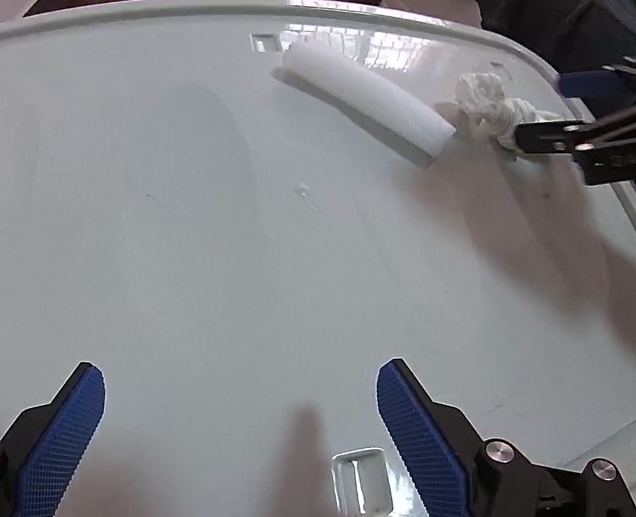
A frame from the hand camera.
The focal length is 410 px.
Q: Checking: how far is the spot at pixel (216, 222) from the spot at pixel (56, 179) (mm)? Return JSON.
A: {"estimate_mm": 91}
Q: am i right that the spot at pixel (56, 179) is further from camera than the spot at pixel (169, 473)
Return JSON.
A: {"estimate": true}
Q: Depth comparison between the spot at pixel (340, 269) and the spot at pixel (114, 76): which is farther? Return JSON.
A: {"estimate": "spot at pixel (114, 76)"}
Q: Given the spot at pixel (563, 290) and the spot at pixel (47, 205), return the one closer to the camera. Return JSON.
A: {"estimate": "spot at pixel (47, 205)"}
